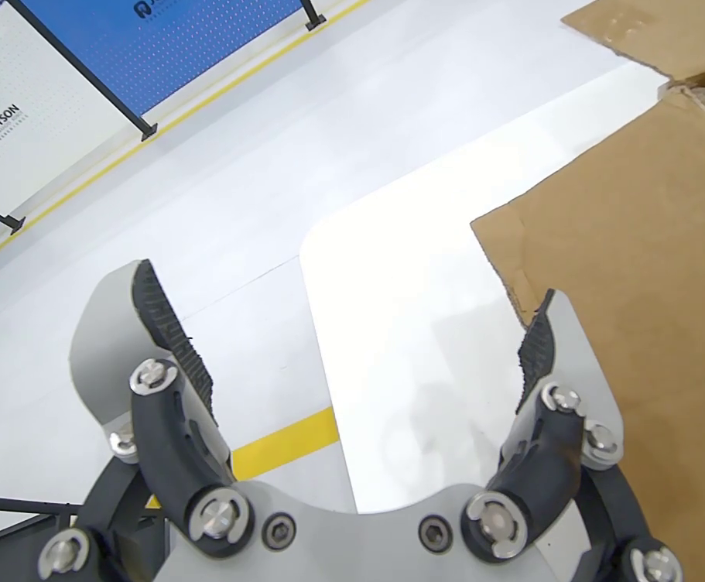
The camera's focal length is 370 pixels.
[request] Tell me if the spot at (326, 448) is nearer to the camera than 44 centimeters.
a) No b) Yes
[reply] a)
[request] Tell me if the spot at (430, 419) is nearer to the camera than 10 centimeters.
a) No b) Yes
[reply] a)
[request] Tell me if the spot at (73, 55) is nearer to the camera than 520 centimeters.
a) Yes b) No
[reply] a)
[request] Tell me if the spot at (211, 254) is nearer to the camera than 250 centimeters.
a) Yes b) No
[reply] a)
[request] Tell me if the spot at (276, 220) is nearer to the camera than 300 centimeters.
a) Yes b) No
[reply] a)
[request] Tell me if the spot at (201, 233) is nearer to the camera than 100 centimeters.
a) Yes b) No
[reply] b)
